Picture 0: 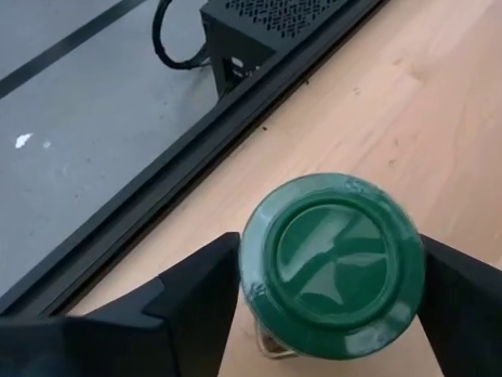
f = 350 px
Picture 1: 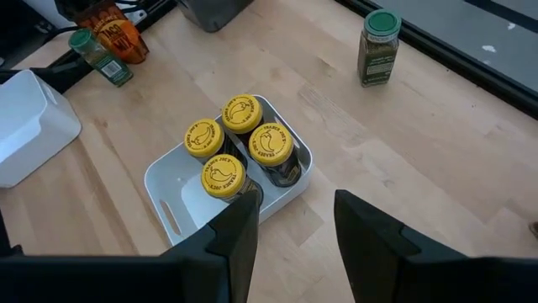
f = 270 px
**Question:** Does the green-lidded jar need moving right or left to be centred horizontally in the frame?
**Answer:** right

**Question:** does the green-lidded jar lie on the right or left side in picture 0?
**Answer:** right

